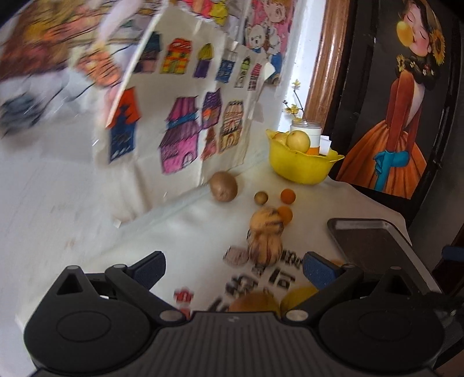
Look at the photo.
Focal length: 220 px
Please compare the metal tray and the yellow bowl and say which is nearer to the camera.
the metal tray
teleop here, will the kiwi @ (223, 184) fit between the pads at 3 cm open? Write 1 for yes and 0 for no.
0
